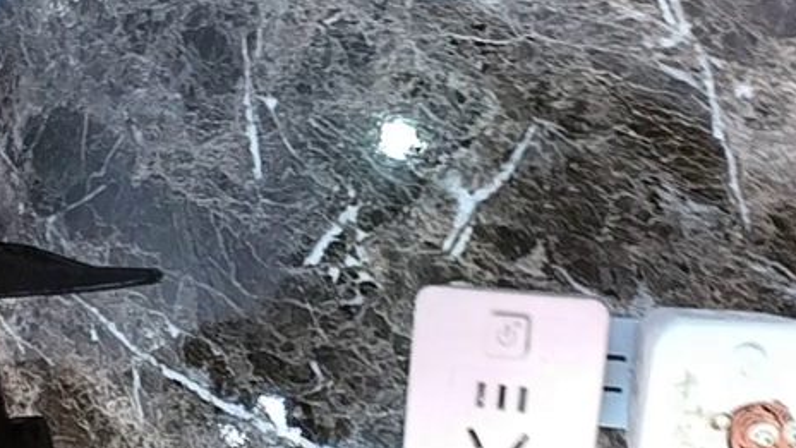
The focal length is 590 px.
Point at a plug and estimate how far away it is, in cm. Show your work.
Pixel: (508, 363)
Edge pixels: (409, 376), (600, 396)
Size in pixels = √((600 - 409)² + (396 - 376)²) = 192 px
Actual size ≈ 5.9 cm
Depth = focal length × actual size / size in pixels = 590 × 5.9 / 192 = 18.1 cm
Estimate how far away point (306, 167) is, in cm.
29.2
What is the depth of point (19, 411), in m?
0.335
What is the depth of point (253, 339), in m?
0.290
